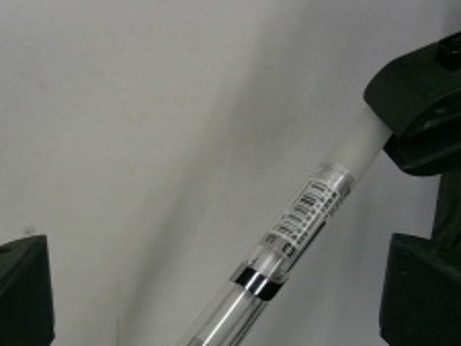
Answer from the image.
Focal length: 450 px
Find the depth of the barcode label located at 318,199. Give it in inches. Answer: roughly 4.5 inches
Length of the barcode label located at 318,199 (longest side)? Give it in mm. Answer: roughly 18 millimetres
